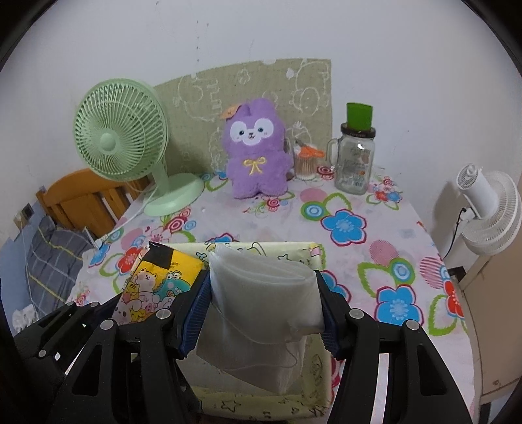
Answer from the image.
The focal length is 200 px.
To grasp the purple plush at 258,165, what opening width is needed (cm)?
11.7 cm
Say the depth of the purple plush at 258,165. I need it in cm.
38.4 cm
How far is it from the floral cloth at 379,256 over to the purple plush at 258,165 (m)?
0.276 m
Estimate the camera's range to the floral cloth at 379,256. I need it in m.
0.268 m
